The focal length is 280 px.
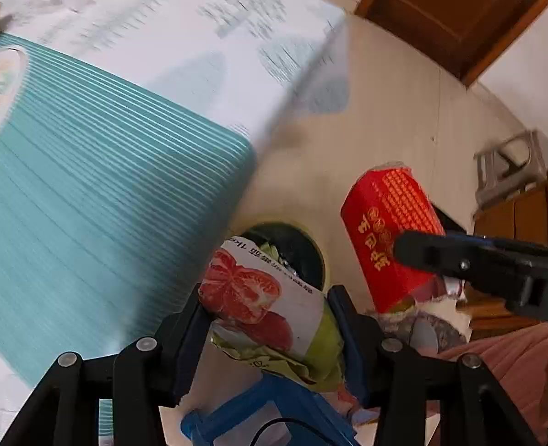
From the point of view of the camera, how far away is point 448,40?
1.492 metres

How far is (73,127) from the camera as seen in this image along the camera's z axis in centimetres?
17.2

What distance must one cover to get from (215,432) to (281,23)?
2.781ft

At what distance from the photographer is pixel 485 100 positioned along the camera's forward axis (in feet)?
5.111

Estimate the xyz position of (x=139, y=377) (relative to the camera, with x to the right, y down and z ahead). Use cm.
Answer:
(-3.7, 4.3, 6.3)

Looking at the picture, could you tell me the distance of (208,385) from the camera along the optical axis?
78.0 cm

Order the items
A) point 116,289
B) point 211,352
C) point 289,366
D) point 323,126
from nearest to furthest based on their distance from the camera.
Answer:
point 289,366
point 116,289
point 211,352
point 323,126

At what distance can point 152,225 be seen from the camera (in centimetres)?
16.8

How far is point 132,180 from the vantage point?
172 mm

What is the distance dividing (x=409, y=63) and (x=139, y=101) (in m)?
1.848

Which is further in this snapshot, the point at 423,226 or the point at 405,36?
the point at 405,36

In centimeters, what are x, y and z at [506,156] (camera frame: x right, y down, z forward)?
(142.4, -39.6, 125.8)

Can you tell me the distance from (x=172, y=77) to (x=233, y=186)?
10.9 centimetres

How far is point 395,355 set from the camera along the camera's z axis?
0.241 ft

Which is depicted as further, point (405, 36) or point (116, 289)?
point (405, 36)

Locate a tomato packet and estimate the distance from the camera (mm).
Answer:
(265, 306), 103 mm

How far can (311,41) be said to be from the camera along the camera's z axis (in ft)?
0.808

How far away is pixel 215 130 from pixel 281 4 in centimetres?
20.4
